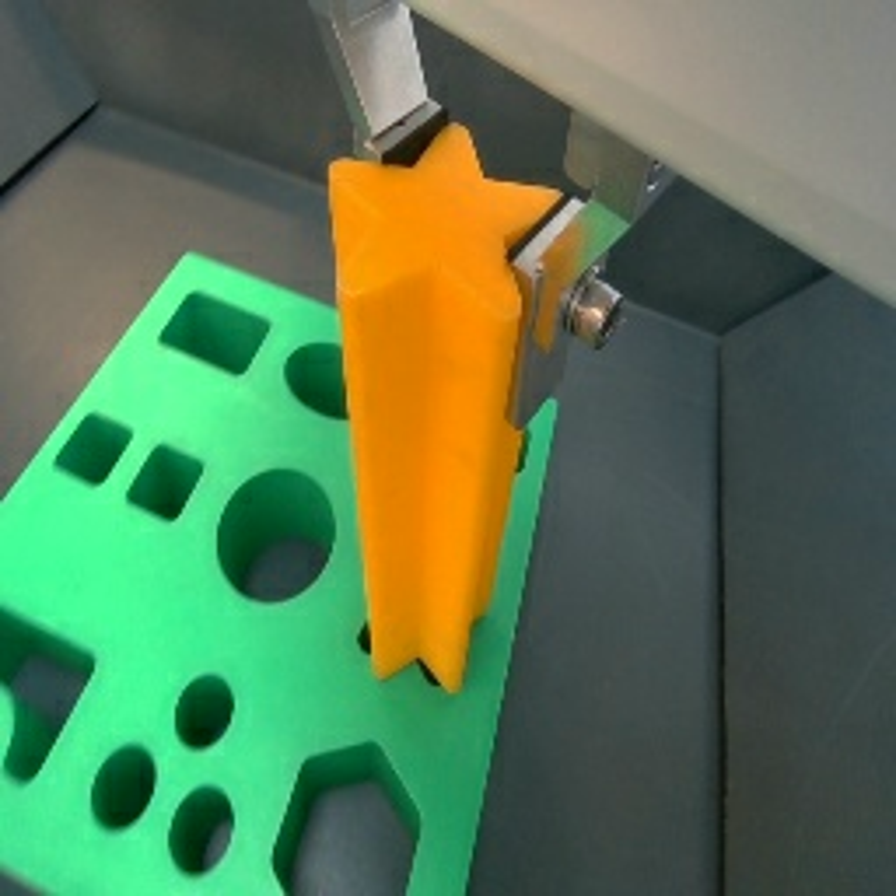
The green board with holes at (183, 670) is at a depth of 21.4 cm.
